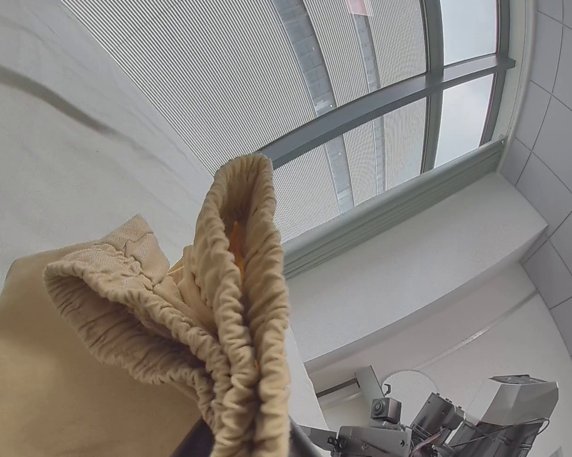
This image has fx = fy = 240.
I'd like to know which is nearer the camera: the spot at pixel [215, 117] or the spot at pixel [314, 290].
Answer:
the spot at pixel [215, 117]
I'd like to know which is nearer the camera: the spot at pixel [375, 361] or the spot at pixel [448, 281].
Answer:
the spot at pixel [448, 281]
I'd like to know which is nearer the camera: the spot at pixel [427, 278] or the spot at pixel [176, 244].
Answer:
the spot at pixel [176, 244]
